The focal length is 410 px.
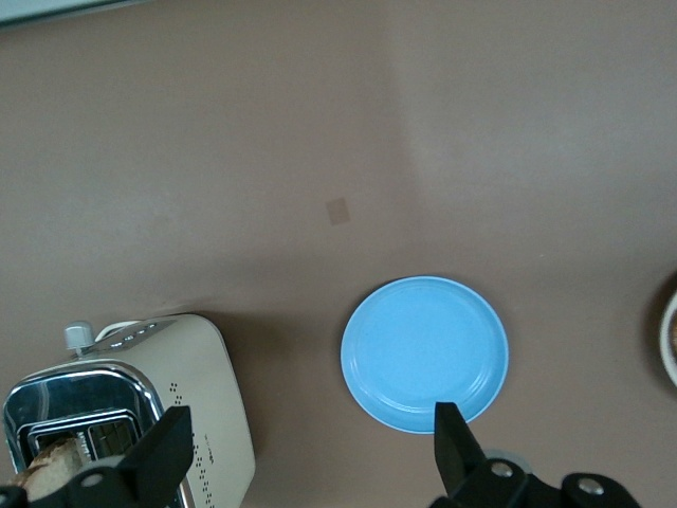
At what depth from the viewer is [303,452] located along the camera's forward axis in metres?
0.543

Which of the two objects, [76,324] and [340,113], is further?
[340,113]

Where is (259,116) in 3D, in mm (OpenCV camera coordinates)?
(-98, -169, 487)

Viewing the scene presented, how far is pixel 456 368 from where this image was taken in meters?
0.503

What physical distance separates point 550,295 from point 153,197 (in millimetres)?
501

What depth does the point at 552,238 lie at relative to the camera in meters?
0.481

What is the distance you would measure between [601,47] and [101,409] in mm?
623

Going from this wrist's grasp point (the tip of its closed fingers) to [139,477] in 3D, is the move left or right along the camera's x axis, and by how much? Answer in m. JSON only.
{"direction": "left", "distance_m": 0.046}

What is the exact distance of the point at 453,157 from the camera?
18.77 inches

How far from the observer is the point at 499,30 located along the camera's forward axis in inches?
17.87

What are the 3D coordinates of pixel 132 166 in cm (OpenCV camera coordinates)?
(-26.0, -11.4, 50.7)

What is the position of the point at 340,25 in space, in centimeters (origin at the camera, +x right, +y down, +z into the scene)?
(-0.2, -26.6, 46.6)

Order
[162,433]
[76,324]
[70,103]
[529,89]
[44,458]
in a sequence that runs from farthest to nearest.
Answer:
1. [70,103]
2. [529,89]
3. [76,324]
4. [44,458]
5. [162,433]

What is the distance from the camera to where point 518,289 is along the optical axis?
49.2 centimetres

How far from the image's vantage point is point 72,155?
20.13 inches

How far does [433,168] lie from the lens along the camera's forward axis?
48.0 cm

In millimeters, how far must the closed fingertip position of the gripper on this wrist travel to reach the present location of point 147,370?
263

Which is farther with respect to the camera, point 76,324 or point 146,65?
point 146,65

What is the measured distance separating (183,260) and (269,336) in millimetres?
145

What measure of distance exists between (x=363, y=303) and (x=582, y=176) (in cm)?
29.2

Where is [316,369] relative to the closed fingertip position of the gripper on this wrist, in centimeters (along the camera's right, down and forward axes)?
(-2.2, 8.0, 36.1)

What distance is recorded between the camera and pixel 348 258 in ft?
1.649

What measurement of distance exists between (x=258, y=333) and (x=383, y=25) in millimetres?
397

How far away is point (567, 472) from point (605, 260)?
27.4 cm

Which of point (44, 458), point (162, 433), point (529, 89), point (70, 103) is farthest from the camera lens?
point (70, 103)

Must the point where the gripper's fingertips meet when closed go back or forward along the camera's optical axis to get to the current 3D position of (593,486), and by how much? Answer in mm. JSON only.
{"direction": "back", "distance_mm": 70}
